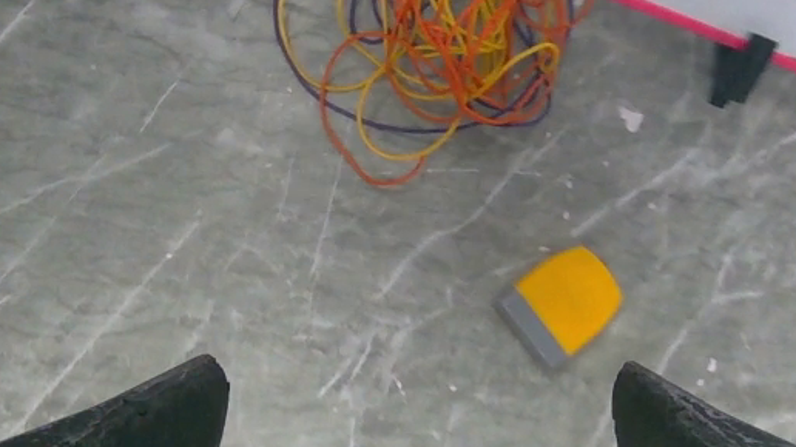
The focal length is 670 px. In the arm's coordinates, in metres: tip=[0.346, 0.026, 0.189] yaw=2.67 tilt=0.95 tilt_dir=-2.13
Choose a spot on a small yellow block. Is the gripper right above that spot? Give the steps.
Small yellow block: at (557, 305)
Where the gripper would land: (387, 347)
Gap right in the picture ≈ 0.079 m
Gap up in the picture ≈ 0.021 m
Picture right, in the arm's axes = (cos(yaw), sin(yaw)) = (cos(2.67), sin(2.67)) = (-0.891, 0.454)
Picture up, in the arm's axes = (-sin(yaw), cos(yaw)) = (-0.454, -0.891)
Move = gap right × picture right + gap up × picture up = 0.079 × (-0.891, 0.454) + 0.021 × (-0.454, -0.891) = (-0.080, 0.017) m
Goal = tip + move = (0.346, 0.026) + (-0.080, 0.017) = (0.266, 0.043) m
Length of the move = √((-0.080)² + 0.017²) = 0.082 m
Lined up (within 0.02 m)? 0.082 ≥ 0.02, so no
